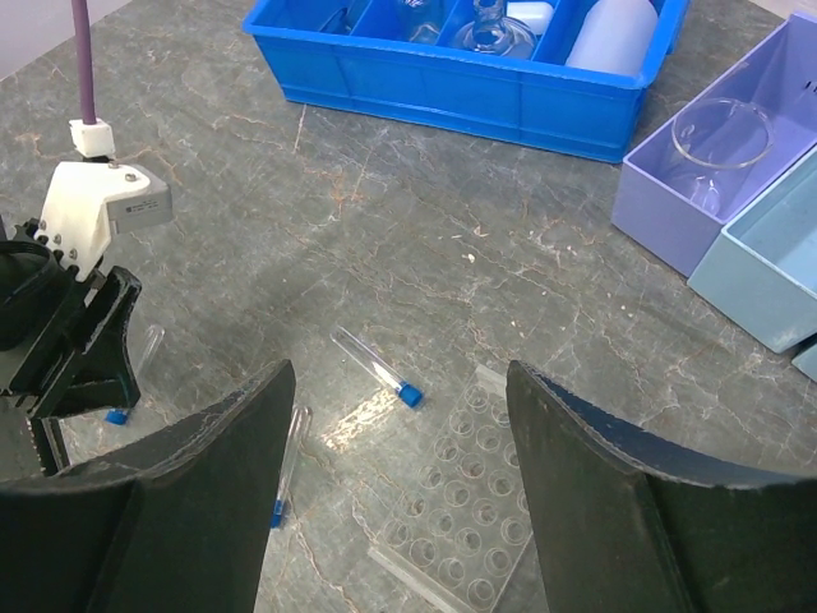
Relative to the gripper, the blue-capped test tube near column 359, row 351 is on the left.
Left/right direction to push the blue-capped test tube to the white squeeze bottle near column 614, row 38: right.
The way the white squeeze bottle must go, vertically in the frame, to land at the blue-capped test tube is down.
